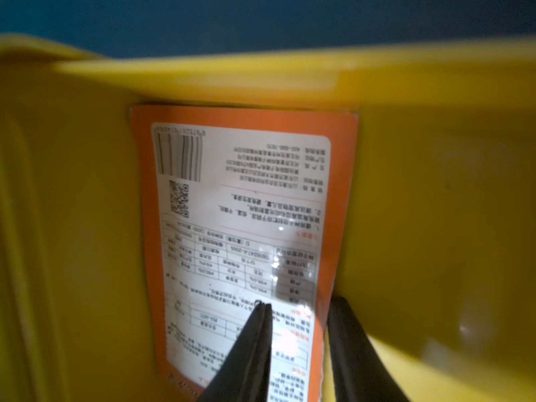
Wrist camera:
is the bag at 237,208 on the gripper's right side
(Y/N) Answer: N
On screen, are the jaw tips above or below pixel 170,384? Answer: above
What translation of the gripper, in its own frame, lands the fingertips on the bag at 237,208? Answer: left by 3.0 cm, then up by 3.7 cm, then forward by 2.5 cm
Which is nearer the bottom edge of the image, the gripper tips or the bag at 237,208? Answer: the gripper tips
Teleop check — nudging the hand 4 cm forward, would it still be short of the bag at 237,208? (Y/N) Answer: N
